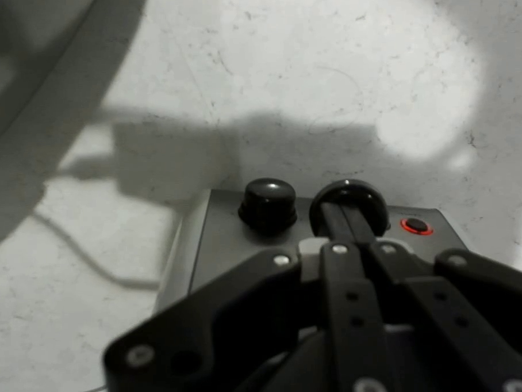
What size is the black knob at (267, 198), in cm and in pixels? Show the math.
Real size ~ 2.9 cm
Endpoints: (267, 178), (267, 235)
Apparent size = 235 - 178 = 57 px
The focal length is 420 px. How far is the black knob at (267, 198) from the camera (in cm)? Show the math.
Distance = focal length * real size / apparent size = 420 * 2.9 / 57 = 21.4 cm
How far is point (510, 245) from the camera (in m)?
0.28
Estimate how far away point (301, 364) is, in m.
0.09
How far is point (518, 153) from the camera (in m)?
0.25
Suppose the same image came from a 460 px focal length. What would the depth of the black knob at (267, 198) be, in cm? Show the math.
Distance = focal length * real size / apparent size = 460 * 2.9 / 57 = 23.4 cm
